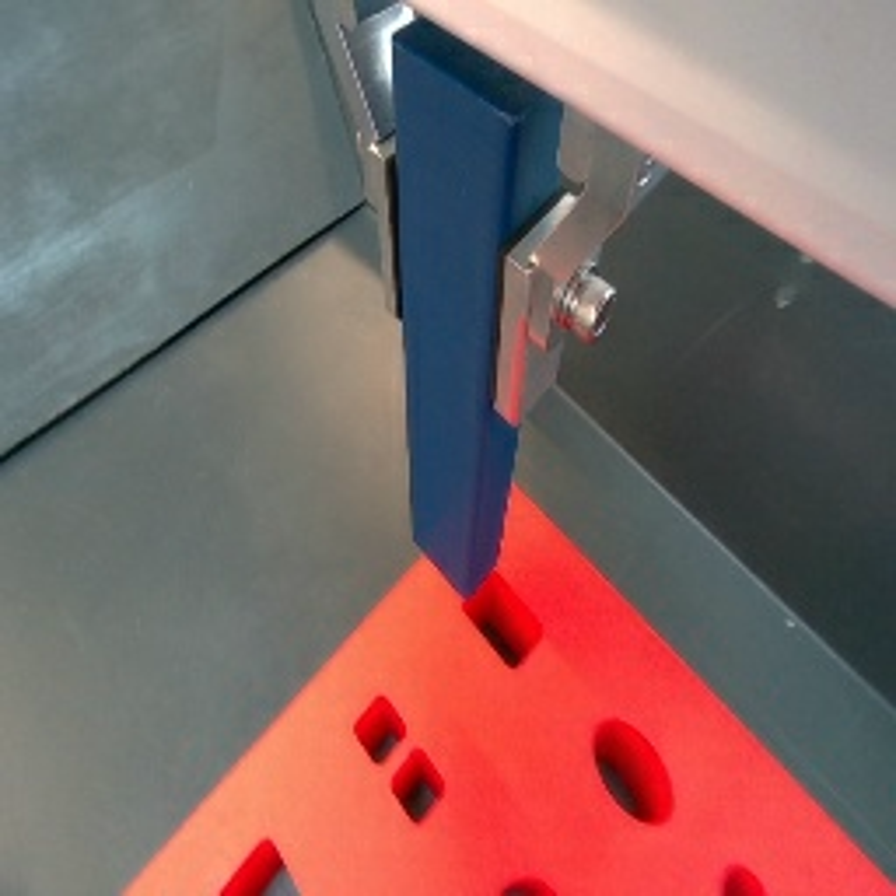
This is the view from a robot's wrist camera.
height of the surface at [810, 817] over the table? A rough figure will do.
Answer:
5 centimeters.
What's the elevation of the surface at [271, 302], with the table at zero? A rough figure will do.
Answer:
0 centimeters.
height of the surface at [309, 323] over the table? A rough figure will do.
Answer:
0 centimeters.
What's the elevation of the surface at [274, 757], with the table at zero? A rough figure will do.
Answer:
5 centimeters.
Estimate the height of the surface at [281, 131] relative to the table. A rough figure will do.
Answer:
5 centimeters.
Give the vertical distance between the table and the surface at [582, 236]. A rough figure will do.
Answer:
23 centimeters.
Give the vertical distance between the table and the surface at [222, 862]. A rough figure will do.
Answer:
5 centimeters.
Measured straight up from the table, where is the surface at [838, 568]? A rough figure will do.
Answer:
3 centimeters.
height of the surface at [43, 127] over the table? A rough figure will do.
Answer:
9 centimeters.
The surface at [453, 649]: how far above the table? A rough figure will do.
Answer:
5 centimeters.
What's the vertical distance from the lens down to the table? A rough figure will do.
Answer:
30 centimeters.
